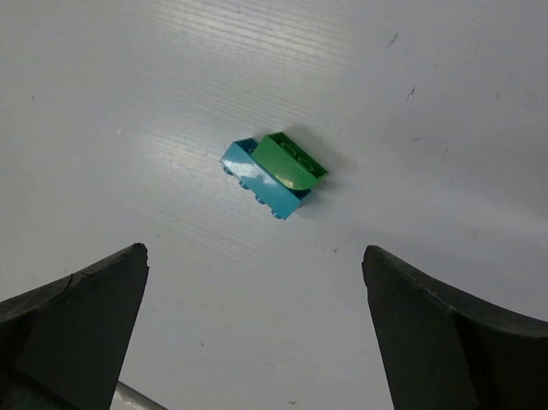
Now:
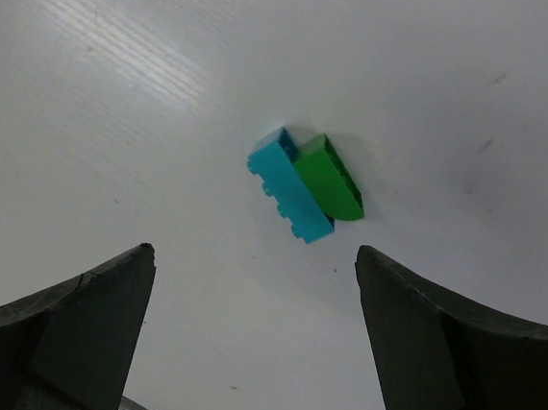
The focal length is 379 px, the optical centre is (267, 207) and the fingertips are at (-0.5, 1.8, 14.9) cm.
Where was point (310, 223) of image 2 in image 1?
[282, 203]
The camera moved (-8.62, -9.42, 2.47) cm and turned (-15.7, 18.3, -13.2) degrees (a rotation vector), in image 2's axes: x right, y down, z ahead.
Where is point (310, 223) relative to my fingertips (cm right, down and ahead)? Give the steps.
Same point in image 1: (282, 203)
Lens distortion: small
Corrected for the turn = (282, 203) rotated by (15.7, -18.3, 13.2) degrees = (170, 83)
Disparity in x = 170 - 310 = -140 px
Pixels from centre = 170 - 267 = -97 px
Depth = (focal length · move right - pixels from centre · move ahead) / disparity = (379 · (-8.62) - (-97) · 2.47) / (-140) = (-3266.98 - (-239.59)) / (-140) = -3027.39 / (-140) = 21.6 cm
Right of the camera = (x - centre x) · depth / focal length = (310 - 267) · 21.6 / 379 = 2.5 cm
Down from the camera = (y - centre y) · depth / focal length = (223 - 207) · 21.6 / 379 = 0.9 cm
Offset = (right, down, depth) - fingertips = (2.5, 0.9, 21.6) - (-0.5, 1.8, 14.9) = (3.0, -0.9, 6.7) cm
Between the fingers? no
